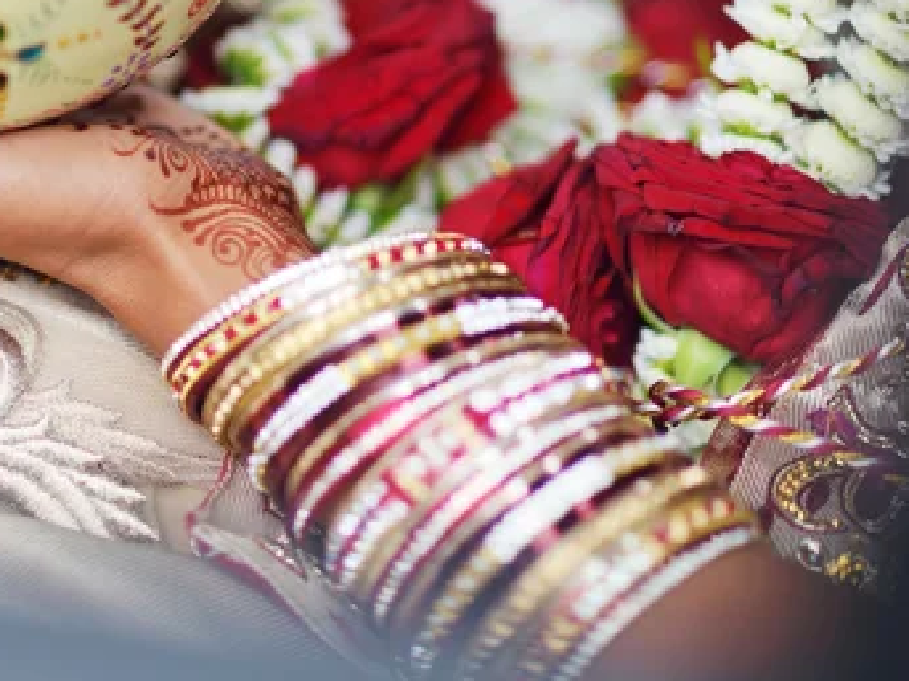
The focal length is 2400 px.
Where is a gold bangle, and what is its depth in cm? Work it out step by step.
Location: (298, 295)
Opposite edges: (168, 372), (467, 245)
Size in the image = √((467 − 168)² + (372 − 245)²) = 325 px
Real size ≈ 6.5 cm
Distance from the camera = focal length × real size / size in the image = 2400 × 6.5 / 325 = 48.0 cm
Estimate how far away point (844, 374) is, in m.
0.49
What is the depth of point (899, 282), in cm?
49.3
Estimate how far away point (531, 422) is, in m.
0.46
